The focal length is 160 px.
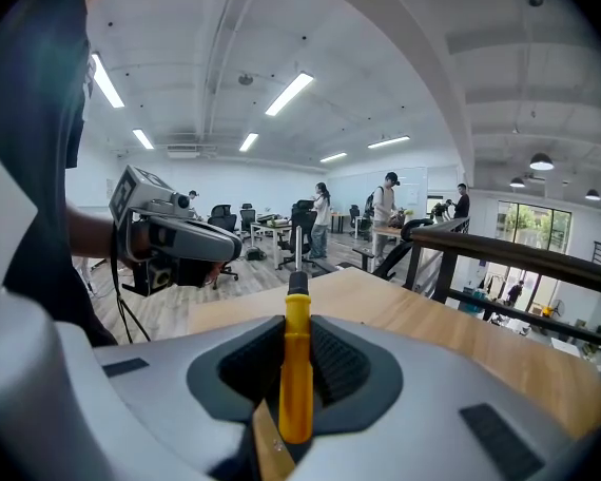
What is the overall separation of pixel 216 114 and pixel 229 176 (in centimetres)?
194.7

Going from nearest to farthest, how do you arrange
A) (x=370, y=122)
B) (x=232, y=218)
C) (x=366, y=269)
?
(x=366, y=269) < (x=232, y=218) < (x=370, y=122)

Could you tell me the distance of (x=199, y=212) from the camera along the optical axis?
4.293m

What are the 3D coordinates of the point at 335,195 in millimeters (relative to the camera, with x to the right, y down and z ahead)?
(1425, -1797, 6161)

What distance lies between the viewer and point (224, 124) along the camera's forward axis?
3.437 m

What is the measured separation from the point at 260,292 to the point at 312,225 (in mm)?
2089

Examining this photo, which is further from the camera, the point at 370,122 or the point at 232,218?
the point at 370,122

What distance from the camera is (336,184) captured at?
604.7 cm

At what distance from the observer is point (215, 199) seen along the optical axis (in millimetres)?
4484

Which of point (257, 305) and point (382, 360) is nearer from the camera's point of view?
point (382, 360)

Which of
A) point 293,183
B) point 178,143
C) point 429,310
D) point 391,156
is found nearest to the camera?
point 429,310

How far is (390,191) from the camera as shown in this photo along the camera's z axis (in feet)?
8.063

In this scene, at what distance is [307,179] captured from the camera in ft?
19.422

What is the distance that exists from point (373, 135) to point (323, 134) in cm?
165.4

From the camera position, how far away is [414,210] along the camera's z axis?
4.182 m

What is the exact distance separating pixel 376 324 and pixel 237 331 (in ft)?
1.626

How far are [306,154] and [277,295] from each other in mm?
6197

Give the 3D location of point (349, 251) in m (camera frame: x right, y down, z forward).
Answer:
(1.238, 0.283, 3.916)

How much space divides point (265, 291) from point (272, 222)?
2243 millimetres

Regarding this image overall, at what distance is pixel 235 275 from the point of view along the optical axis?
7.792 feet

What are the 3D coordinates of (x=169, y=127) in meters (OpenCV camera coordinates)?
(-3.350, -2.891, 2.795)

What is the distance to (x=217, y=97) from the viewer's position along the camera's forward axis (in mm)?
2377

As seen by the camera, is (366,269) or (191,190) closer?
(366,269)
